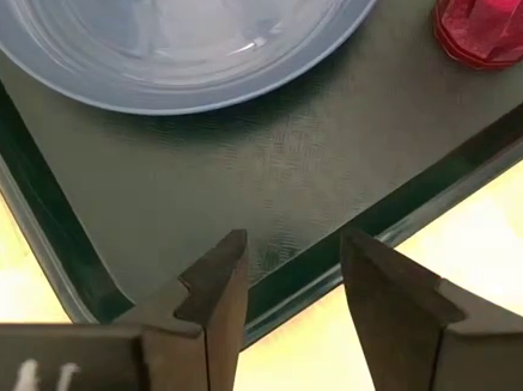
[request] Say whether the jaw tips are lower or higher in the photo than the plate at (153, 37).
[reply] The jaw tips are lower in the photo.
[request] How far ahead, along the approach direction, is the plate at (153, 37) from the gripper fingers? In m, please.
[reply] Roughly 0.134 metres.
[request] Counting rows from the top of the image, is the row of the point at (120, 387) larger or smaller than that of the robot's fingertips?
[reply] The row number is larger for the point at (120, 387).
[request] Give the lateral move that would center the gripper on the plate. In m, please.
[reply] Around 0.068 metres left.
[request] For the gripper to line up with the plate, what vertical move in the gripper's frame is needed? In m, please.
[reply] Go 0.054 metres up.
